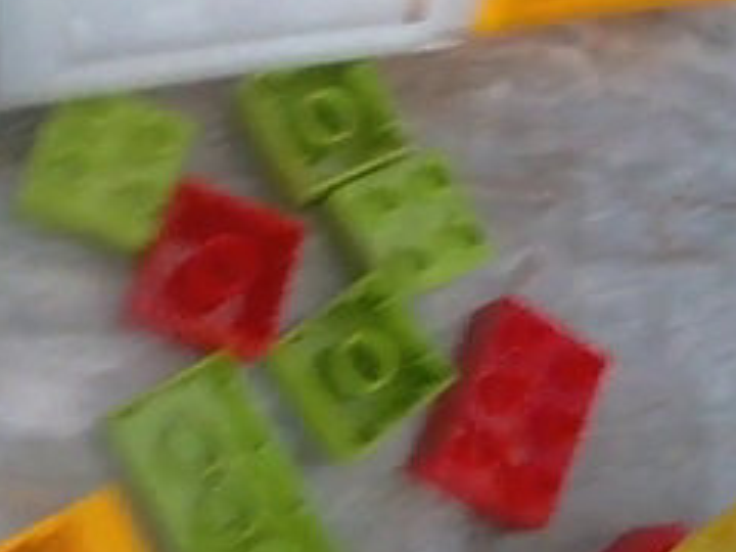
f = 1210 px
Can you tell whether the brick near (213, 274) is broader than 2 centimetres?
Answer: Yes
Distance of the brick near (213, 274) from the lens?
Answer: 0.270 metres
